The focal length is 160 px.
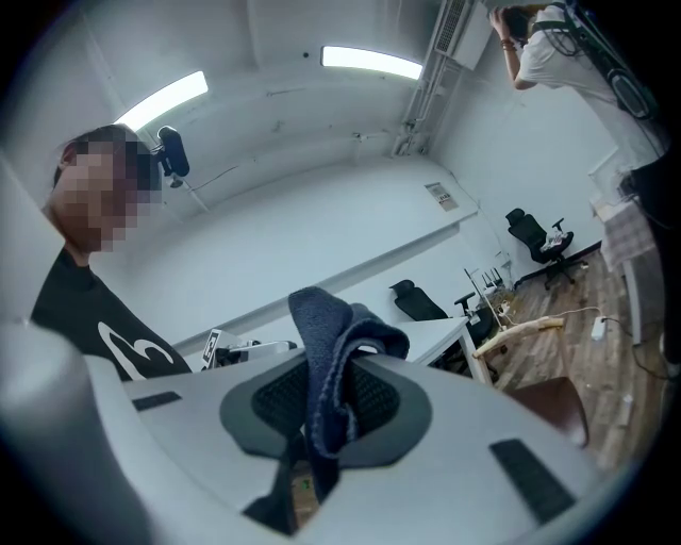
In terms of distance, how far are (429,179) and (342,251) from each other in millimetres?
2097

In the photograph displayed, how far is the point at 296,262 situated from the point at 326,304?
164.5 cm

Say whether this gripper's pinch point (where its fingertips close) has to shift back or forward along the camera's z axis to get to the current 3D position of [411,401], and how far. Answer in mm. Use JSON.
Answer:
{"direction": "back", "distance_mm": 57}

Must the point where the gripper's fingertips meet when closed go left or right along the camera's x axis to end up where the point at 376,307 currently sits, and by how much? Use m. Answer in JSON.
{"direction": "right", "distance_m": 0.472}

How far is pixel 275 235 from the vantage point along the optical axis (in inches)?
69.88

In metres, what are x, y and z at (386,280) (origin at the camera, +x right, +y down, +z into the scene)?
(0.614, 0.090, 1.783)

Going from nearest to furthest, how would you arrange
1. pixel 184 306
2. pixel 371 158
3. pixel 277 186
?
1. pixel 184 306
2. pixel 277 186
3. pixel 371 158

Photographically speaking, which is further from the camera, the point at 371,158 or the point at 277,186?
the point at 371,158

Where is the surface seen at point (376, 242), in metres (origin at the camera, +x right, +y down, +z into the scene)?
(0.500, -0.353, 1.812)

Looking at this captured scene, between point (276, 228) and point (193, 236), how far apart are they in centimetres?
119.2

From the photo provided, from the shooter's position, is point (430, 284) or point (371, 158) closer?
point (430, 284)

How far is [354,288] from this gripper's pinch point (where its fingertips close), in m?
1.65

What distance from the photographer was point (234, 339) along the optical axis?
0.831ft

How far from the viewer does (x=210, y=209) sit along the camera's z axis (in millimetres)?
1873

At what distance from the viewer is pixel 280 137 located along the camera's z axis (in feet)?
5.32

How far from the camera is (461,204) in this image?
2137 mm

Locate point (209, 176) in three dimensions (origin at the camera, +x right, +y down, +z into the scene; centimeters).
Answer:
(-155.4, -121.5, 155.5)

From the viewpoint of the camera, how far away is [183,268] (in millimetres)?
1587

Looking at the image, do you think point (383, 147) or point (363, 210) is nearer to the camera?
point (363, 210)

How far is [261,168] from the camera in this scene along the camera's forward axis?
1810 millimetres

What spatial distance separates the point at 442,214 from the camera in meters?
2.03

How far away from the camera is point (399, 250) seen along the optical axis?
73.72 inches

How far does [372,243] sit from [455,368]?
164.3 cm

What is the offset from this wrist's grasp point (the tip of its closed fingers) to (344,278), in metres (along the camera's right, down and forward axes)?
(0.131, 0.010, 1.651)

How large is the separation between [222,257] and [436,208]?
9.669 ft

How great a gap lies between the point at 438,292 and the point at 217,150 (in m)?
3.17

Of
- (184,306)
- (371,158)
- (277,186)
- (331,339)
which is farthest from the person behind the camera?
(371,158)
